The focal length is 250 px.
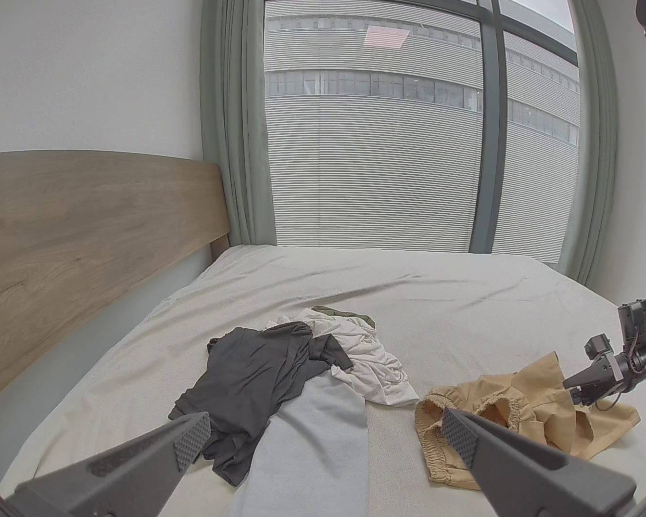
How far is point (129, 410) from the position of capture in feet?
1.049

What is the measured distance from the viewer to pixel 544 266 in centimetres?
122.1

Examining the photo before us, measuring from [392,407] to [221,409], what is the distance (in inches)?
11.30

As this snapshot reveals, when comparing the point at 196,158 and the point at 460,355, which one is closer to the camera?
the point at 460,355

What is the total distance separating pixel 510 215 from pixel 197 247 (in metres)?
1.891

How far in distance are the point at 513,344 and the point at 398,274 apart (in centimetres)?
53.9

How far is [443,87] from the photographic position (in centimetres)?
133.6

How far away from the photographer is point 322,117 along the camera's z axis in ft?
4.595

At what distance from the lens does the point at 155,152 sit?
2.739ft

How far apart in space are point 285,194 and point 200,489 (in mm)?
1472

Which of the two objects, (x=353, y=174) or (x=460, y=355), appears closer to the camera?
(x=460, y=355)

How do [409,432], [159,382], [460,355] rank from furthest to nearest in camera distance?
[460,355], [159,382], [409,432]

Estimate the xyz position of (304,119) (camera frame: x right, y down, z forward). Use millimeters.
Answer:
(-106, -833, 1403)

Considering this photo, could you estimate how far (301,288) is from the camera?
33.32 inches

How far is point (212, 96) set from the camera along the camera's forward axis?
1184 millimetres

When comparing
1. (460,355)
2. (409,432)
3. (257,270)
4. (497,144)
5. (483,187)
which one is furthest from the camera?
(483,187)

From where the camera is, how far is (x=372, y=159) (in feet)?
4.833

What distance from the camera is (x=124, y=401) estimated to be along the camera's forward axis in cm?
33.4

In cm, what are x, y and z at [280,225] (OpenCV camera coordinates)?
(-26.4, -21.3, 155.8)

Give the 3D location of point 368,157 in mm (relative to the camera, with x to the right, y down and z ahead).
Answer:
(272, -618, 1468)

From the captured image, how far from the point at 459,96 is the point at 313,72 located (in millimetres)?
917

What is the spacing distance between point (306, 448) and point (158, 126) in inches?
45.82

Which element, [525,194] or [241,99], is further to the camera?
[525,194]
